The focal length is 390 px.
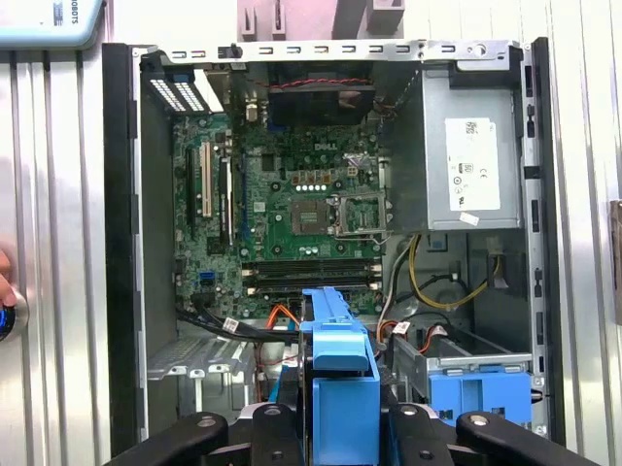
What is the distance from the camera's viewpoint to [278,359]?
1.330ft

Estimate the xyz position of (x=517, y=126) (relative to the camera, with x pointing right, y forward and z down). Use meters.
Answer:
(0.175, 0.320, -0.093)

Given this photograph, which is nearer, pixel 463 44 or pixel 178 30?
pixel 463 44

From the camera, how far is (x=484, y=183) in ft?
1.055

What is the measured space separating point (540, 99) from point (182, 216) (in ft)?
1.237

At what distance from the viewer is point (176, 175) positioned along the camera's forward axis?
1.486ft

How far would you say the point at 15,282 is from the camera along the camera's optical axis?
46.1 cm

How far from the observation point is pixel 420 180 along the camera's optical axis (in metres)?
0.338

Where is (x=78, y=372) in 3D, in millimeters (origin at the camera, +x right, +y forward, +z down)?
(-280, 464, 164)

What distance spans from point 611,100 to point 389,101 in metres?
0.326

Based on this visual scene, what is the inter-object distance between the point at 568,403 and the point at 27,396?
0.670 metres

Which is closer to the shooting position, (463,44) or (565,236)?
(463,44)

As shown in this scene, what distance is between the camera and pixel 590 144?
491mm

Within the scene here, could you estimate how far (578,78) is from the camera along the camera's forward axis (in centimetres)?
49.3

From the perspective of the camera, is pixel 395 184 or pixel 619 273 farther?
pixel 619 273

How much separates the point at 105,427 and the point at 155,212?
0.288 m

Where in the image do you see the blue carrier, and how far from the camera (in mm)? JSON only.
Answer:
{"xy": [337, 382], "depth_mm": 119}

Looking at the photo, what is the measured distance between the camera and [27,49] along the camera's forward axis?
0.471 meters
